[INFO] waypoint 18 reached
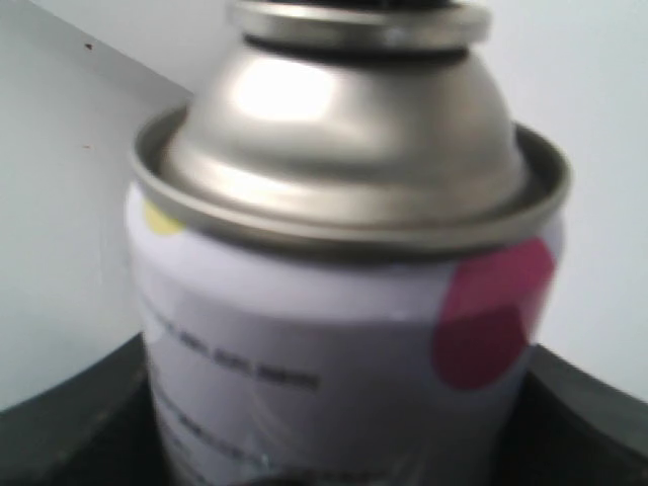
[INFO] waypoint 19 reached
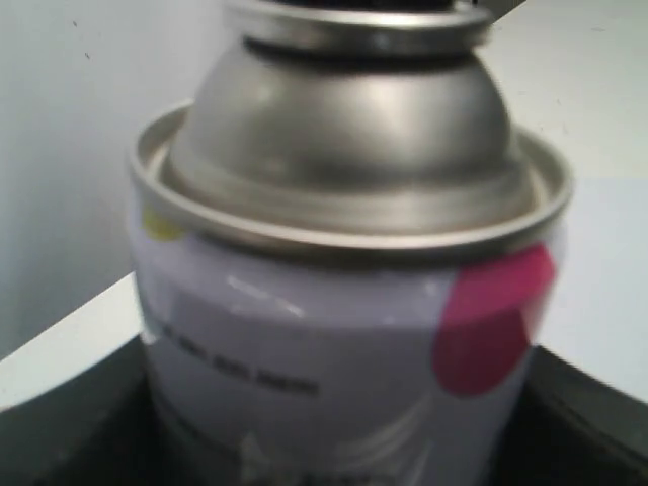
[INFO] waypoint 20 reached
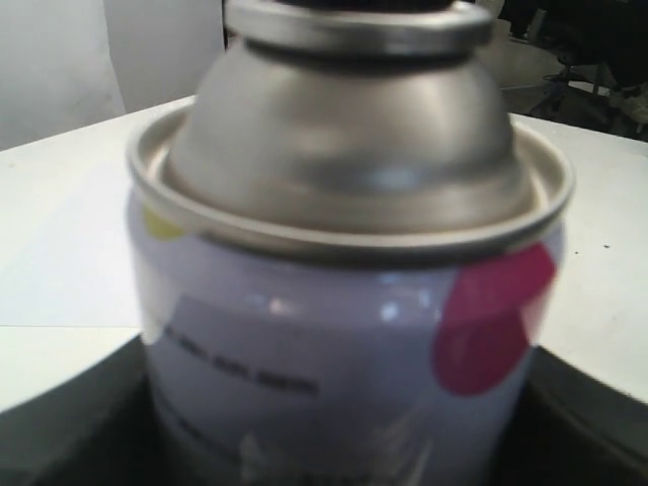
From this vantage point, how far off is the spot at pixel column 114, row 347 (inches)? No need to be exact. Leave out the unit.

10

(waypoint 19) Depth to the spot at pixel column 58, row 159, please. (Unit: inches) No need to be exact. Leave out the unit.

21

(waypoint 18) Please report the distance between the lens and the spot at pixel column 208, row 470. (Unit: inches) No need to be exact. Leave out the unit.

3

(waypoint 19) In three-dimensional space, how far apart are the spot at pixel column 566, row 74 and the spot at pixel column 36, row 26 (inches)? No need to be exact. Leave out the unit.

21

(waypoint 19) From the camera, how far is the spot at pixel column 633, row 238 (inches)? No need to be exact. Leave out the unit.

15

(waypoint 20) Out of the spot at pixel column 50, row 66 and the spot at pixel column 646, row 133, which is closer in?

spot at pixel column 50, row 66

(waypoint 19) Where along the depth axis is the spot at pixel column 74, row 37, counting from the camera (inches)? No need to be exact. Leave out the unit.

19

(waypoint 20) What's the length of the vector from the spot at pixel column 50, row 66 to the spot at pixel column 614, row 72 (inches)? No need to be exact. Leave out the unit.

109

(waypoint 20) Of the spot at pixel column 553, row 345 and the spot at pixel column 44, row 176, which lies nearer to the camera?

spot at pixel column 553, row 345

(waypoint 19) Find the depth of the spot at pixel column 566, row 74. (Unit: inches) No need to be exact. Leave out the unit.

21

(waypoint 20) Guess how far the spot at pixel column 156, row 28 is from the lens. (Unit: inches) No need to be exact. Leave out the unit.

30

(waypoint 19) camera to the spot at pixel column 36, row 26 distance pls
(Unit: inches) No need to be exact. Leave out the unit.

18

